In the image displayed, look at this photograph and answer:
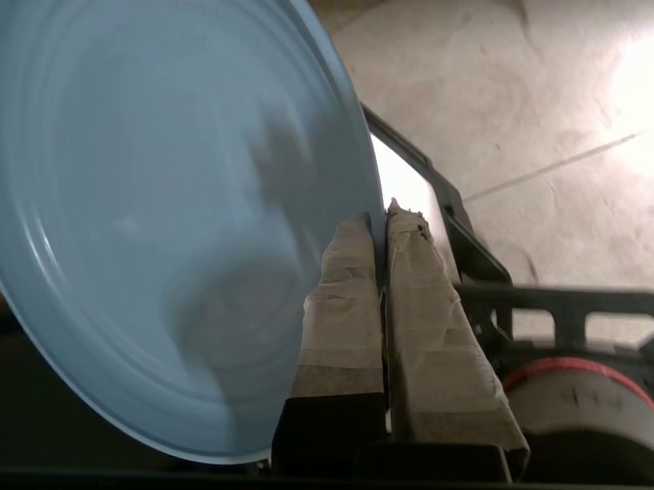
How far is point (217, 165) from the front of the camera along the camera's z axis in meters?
0.188

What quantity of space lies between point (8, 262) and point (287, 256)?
130mm

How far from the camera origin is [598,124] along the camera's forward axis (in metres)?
0.589

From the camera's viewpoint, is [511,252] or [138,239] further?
[511,252]

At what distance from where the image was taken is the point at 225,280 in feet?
0.670

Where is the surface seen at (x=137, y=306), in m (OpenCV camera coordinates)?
(-0.091, 0.030, 0.216)

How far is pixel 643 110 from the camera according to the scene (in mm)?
564

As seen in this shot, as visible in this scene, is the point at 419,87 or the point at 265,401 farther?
the point at 419,87

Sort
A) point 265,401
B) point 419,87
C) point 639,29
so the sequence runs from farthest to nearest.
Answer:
point 419,87 → point 639,29 → point 265,401

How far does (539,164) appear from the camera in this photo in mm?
632

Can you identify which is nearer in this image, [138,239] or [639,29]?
[138,239]

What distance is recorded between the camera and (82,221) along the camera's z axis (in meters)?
0.212

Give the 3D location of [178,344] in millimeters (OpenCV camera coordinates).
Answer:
(-70, 48, 212)

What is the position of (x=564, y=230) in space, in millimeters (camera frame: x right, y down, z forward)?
(355, -22, 639)

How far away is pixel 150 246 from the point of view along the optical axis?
0.695ft

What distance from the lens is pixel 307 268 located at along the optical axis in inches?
7.13

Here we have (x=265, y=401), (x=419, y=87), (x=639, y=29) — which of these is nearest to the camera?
(x=265, y=401)

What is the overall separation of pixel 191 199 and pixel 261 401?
3.71 inches

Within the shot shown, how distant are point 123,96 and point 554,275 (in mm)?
651

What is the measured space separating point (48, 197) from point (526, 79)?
2.021ft

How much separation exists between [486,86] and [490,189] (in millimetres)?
153

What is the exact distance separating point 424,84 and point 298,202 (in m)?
0.571

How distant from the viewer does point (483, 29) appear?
0.619m
